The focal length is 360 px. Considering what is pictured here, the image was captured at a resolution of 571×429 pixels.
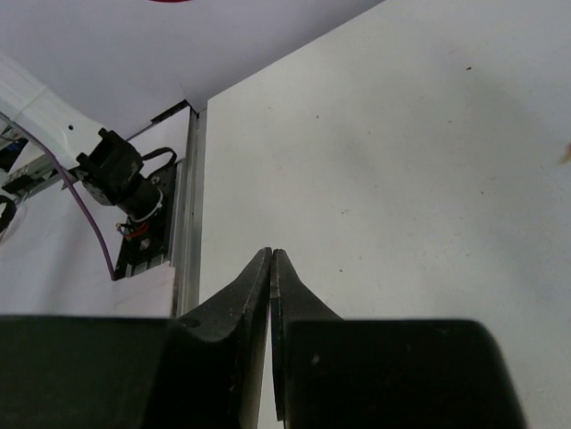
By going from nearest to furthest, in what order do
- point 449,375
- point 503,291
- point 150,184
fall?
point 449,375, point 503,291, point 150,184

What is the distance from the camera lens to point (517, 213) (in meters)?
0.321

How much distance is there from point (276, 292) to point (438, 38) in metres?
0.567

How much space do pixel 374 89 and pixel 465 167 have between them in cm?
21.3

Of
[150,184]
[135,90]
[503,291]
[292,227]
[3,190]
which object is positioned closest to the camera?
[503,291]

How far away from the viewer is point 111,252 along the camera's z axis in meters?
0.596

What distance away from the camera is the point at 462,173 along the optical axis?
0.373 metres

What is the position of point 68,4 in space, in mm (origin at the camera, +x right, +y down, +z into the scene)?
(-390, -378, 647)

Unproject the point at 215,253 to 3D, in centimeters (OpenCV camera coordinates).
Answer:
(-9.2, 5.1, 47.5)

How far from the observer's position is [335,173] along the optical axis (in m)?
0.460

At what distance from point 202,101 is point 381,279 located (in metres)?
0.633

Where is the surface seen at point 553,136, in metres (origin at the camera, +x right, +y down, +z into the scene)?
(0.263, -0.077, 0.350)

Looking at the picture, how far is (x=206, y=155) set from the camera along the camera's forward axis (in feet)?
2.100

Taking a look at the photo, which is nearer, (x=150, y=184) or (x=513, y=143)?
(x=513, y=143)

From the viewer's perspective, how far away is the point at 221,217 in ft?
1.692

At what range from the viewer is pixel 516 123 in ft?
1.246

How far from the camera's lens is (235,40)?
2.396 feet

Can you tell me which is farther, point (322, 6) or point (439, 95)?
point (322, 6)

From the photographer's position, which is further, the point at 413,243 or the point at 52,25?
the point at 52,25

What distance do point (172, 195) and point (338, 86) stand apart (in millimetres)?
323

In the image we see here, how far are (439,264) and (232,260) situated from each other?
0.791 feet

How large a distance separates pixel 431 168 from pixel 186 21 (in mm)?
562

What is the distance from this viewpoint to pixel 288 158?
1.724 feet
